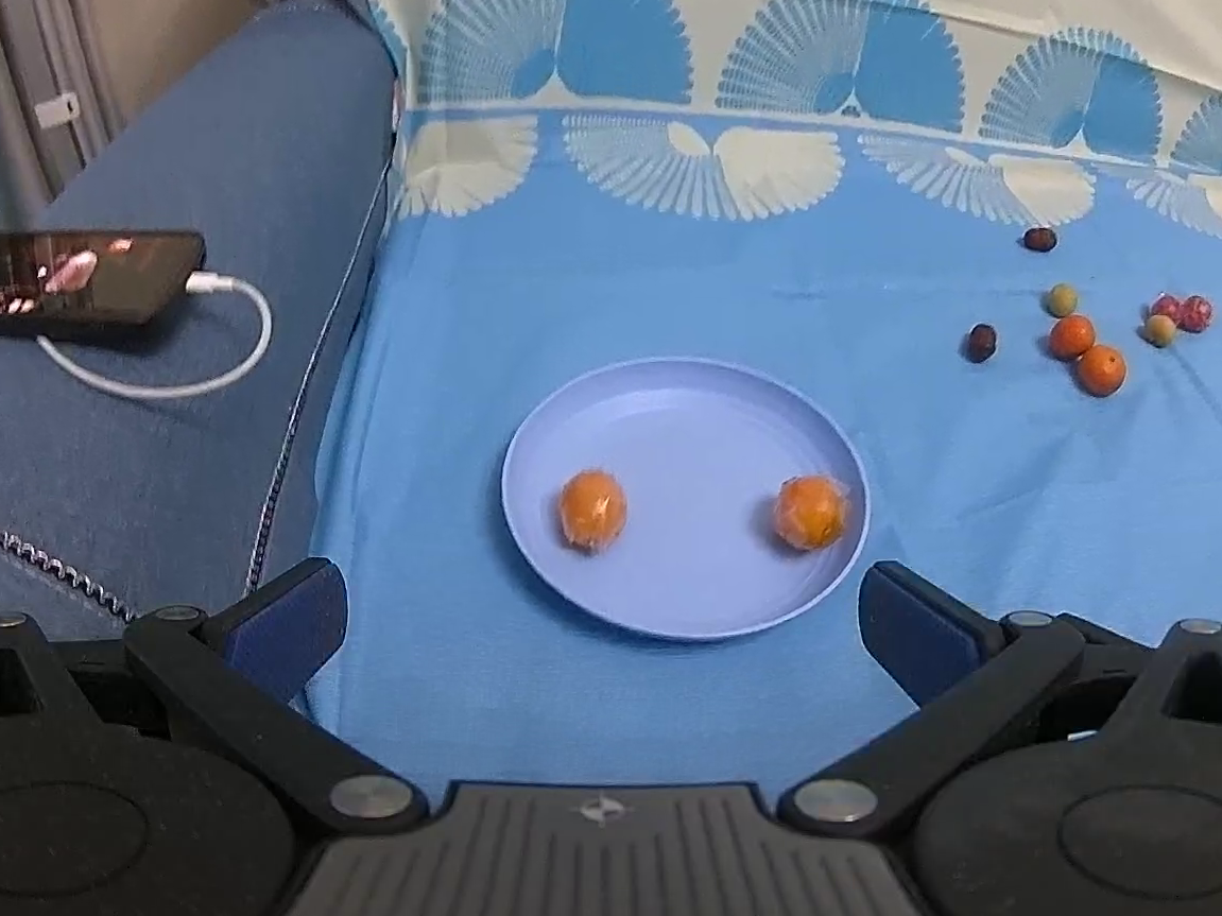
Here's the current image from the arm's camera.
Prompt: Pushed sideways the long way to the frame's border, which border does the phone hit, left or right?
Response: Right

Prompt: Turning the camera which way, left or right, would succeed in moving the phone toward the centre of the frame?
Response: Left

